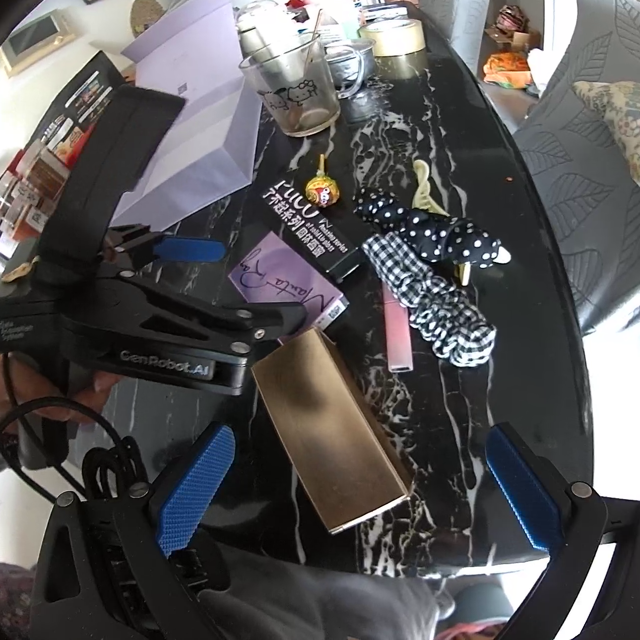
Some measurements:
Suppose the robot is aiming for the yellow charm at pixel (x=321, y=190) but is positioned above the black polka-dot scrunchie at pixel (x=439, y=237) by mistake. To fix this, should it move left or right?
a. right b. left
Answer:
b
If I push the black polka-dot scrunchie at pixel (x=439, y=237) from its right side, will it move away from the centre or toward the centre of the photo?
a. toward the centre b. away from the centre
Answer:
a
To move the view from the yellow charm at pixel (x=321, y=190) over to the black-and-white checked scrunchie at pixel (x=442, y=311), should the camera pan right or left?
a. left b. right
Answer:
b
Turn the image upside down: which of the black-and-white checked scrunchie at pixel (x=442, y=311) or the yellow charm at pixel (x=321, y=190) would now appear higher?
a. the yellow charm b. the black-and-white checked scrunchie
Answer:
b
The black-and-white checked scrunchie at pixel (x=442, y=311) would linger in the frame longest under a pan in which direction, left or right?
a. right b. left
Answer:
a
